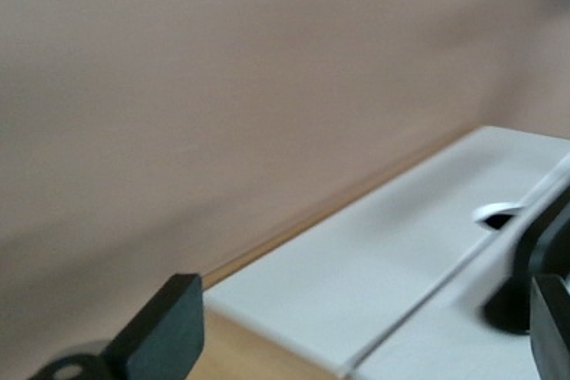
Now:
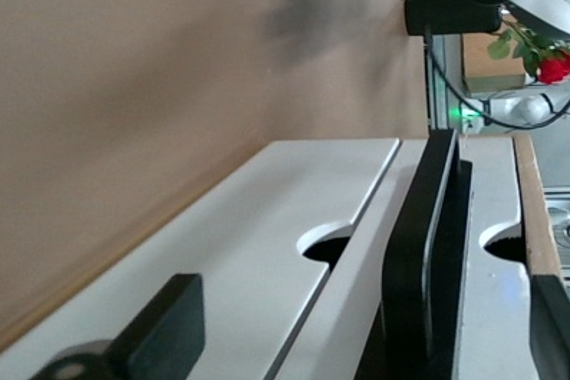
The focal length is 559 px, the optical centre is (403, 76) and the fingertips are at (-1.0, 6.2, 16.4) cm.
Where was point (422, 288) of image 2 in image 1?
[533, 262]
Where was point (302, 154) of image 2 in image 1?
[500, 141]
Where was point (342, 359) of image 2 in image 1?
[482, 289]
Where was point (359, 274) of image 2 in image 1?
[510, 243]
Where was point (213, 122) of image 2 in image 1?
[438, 103]
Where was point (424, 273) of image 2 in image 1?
[536, 253]
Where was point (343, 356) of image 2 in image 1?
[484, 289]
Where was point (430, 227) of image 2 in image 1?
[552, 223]
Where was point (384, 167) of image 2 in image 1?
[558, 166]
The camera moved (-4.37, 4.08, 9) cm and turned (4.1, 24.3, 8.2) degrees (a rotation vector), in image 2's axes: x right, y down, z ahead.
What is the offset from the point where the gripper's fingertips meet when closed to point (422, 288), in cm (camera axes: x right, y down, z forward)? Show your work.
Same point in image 1: (533, 262)
Lens distortion: small
Corrected for the turn = (533, 262) rotated by (-4.1, -24.3, -8.2) degrees = (322, 301)
Parallax in x = 322 - 422 = -100 px
Pixels from centre = 322 - 403 = -81 px
Depth = (focal length * move right - pixels from centre * move ahead) / parallax = (559 * (-4.37) - (-81) * 9) / (-100) = (-2442.83 - (-729)) / (-100) = -1713.83 / (-100) = 17.1 cm
Right of the camera = (x - centre x) * depth / focal length = (422 - 403) * 17.1 / 559 = 0.6 cm
Down from the camera = (y - centre y) * depth / focal length = (288 - 76) * 17.1 / 559 = 6.5 cm
Offset = (right, down, depth) - fingertips = (0.6, 6.5, 17.1) - (-1.0, 6.2, 16.4) = (1.6, 0.3, 0.7) cm
Would closing now pinch that exact spot? maybe
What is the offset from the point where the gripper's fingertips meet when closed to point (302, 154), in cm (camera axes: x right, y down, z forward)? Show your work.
Same point in image 1: (500, 141)
Lens distortion: small
Corrected for the turn = (500, 141) rotated by (-4.1, -24.3, -8.2) degrees = (271, 186)
Parallax in y = 186 - 154 = 32 px
Pixels from centre = 186 - 76 = 110 px
Depth = (focal length * move down - pixels from centre * move ahead) / parallax = (559 * 4.08 - 110 * 9) / 32 = (2280.72 - 990) / 32 = 1290.72 / 32 = 40.3 cm
Right of the camera = (x - centre x) * depth / focal length = (302 - 403) * 40.3 / 559 = -7.3 cm
Down from the camera = (y - centre y) * depth / focal length = (154 - 76) * 40.3 / 559 = 5.6 cm
Offset = (right, down, depth) - fingertips = (-7.3, 5.6, 40.3) - (-1.0, 6.2, 16.4) = (-6.3, -0.6, 23.9) cm
Would closing now pinch that exact spot? no
